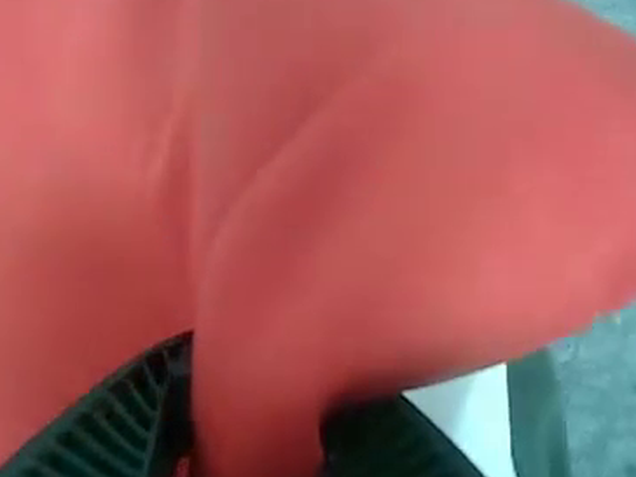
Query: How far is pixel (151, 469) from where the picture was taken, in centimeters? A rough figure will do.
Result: 10 centimeters
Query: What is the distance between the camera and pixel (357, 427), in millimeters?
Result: 110 millimeters
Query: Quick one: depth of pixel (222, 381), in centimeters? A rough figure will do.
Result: 12 centimeters
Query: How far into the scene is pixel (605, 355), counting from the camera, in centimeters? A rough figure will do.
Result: 20 centimeters
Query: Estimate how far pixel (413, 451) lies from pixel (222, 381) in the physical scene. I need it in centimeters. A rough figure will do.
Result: 3 centimeters
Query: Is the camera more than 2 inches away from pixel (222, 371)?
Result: yes
